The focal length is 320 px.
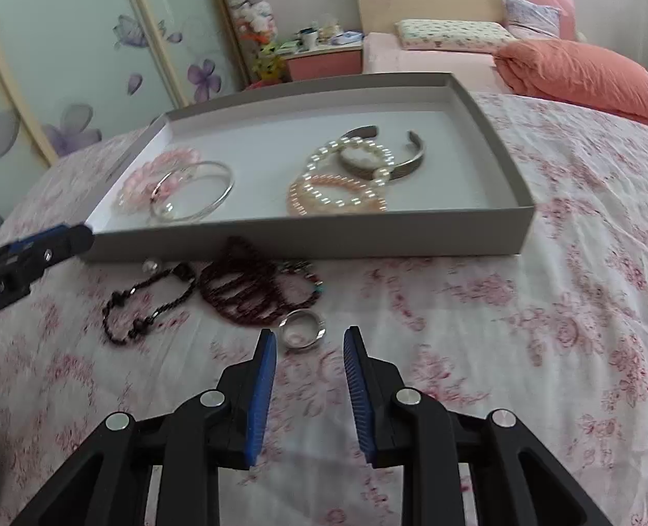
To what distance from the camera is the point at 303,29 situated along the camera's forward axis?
167.9cm

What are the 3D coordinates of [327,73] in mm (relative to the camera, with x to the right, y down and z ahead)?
(29, -1114, 1640)

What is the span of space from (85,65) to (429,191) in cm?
131.0

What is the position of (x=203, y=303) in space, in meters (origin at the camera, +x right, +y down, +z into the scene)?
(-0.068, 0.023, 0.169)

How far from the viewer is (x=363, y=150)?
22.0cm

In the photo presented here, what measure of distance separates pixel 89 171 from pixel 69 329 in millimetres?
302

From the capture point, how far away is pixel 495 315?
13.5cm

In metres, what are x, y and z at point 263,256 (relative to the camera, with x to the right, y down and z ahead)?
(-0.033, -0.004, 0.173)

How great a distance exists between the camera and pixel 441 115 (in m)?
0.258

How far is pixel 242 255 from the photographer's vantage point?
0.565ft

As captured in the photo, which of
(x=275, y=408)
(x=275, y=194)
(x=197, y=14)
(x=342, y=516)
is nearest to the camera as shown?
(x=342, y=516)

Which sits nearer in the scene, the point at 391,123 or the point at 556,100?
the point at 391,123

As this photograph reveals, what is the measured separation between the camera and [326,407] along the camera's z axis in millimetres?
124

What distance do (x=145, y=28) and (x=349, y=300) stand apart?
1616 millimetres

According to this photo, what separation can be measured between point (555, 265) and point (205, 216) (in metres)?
0.230

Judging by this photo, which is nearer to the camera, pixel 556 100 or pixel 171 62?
pixel 556 100

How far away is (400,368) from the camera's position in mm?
129

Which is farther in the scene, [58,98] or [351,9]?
[351,9]

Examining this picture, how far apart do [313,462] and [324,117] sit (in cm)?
28.0

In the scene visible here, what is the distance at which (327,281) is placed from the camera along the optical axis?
16.6 centimetres

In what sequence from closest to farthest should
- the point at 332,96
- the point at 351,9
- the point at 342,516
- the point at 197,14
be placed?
the point at 342,516, the point at 332,96, the point at 197,14, the point at 351,9

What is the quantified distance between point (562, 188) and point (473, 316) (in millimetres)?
135

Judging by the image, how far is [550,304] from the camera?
0.430 ft
